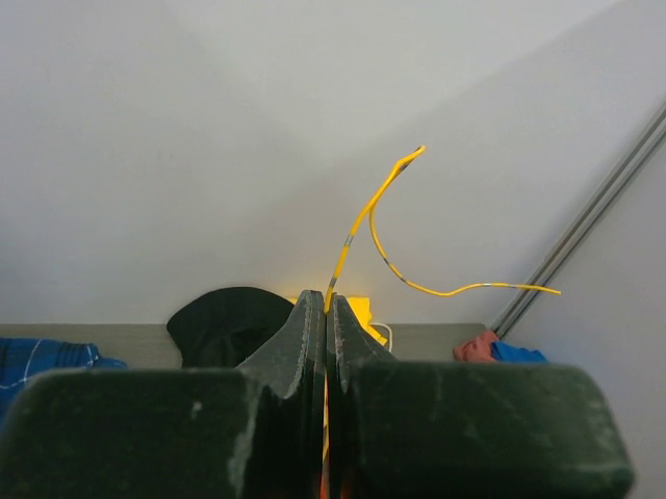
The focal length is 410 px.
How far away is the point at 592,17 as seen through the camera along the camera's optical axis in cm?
57.0

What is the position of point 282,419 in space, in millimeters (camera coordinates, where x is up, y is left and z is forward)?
(-20, 6, 47)

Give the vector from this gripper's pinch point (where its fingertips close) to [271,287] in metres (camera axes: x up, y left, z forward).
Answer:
(-0.052, 0.120, 0.656)

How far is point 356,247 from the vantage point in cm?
77.9

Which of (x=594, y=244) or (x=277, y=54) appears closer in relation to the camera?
(x=277, y=54)

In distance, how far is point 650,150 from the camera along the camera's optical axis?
0.721m

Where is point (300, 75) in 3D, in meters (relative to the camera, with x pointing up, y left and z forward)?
(0.238, 0.046, 0.549)

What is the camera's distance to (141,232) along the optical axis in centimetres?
66.3

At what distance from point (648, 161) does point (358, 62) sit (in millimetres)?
569

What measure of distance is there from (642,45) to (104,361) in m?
0.979

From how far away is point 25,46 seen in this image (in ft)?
1.529

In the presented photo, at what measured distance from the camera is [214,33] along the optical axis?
49.7cm

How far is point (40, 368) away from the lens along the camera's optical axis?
0.647 m

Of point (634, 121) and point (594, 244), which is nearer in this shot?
point (634, 121)

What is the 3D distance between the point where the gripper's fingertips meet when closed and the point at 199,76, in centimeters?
48.0

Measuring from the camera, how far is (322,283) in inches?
32.57

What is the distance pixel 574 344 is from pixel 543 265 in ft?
0.585

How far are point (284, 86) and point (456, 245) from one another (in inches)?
18.49

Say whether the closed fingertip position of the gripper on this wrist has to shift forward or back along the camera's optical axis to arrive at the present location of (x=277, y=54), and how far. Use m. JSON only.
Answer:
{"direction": "forward", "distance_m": 0.377}

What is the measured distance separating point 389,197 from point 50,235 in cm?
55.2

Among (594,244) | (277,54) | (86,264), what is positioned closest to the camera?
(277,54)

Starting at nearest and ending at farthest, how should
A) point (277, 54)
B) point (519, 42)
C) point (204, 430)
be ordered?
1. point (204, 430)
2. point (277, 54)
3. point (519, 42)

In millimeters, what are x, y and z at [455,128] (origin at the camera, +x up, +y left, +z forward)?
(196, -193, 647)

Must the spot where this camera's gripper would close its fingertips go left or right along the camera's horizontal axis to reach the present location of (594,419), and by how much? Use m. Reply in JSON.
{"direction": "right", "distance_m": 0.024}

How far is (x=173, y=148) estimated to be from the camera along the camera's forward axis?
0.580m

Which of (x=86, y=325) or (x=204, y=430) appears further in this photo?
(x=86, y=325)

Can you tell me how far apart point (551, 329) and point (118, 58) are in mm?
948
